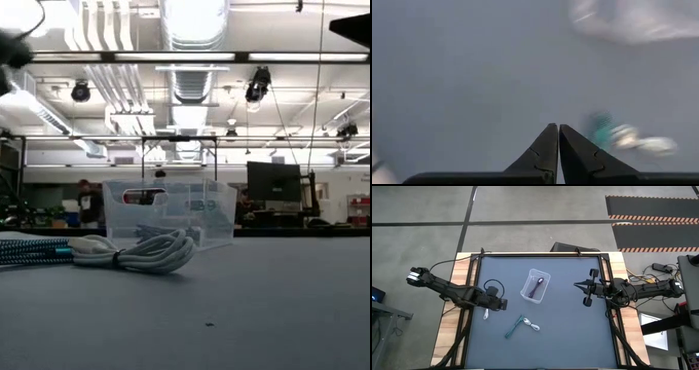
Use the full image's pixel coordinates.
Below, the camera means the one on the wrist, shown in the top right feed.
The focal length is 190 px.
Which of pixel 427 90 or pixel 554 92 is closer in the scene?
pixel 427 90

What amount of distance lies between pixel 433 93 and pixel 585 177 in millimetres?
156

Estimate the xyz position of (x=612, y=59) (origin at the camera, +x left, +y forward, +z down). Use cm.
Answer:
(-10.7, 26.5, -4.4)

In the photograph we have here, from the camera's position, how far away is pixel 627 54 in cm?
27.7

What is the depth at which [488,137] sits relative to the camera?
0.196 m

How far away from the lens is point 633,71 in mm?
285

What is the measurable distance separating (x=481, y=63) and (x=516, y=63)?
35 millimetres

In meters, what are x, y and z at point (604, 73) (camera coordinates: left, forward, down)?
(-0.093, 0.260, -0.025)

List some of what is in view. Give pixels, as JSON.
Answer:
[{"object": "teal-green cable", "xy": [601, 132]}, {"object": "white cable", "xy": [650, 145]}]

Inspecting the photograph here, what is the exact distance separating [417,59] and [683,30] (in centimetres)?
40.7

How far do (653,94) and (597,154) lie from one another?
0.970 feet

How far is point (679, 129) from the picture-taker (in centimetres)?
35.0

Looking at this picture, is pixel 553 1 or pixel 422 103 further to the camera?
pixel 553 1

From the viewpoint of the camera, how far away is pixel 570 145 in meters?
0.077

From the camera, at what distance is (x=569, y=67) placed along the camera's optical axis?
0.767 feet

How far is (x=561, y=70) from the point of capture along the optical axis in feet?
0.751

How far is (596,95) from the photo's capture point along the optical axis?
10.03 inches

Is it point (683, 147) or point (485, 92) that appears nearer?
point (485, 92)
